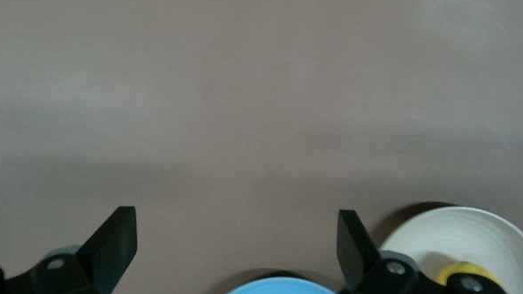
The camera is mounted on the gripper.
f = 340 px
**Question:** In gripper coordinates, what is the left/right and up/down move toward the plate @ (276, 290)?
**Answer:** right: 2.9 cm, then down: 16.0 cm

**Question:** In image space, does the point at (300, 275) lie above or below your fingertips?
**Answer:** below

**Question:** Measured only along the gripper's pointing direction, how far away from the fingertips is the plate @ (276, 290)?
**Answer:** 18.2 cm

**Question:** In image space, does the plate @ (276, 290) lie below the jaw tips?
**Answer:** yes

